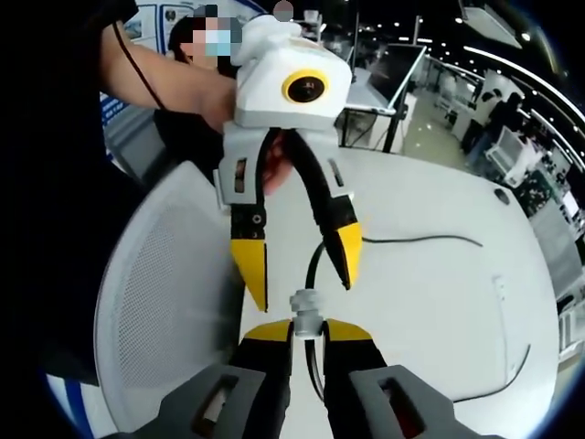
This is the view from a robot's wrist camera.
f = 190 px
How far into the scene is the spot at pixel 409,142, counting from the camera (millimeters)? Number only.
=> 2231
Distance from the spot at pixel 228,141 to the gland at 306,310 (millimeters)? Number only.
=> 122
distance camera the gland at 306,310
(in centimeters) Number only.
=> 10.8
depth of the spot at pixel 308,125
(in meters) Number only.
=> 0.130
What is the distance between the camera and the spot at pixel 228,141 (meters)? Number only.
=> 0.117
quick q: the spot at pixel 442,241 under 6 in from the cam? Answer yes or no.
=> No
